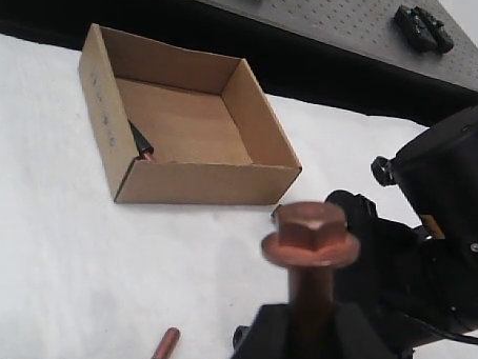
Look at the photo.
true width of the cardboard box: 16 centimetres
far object the copper bolt vs the cardboard box: the cardboard box
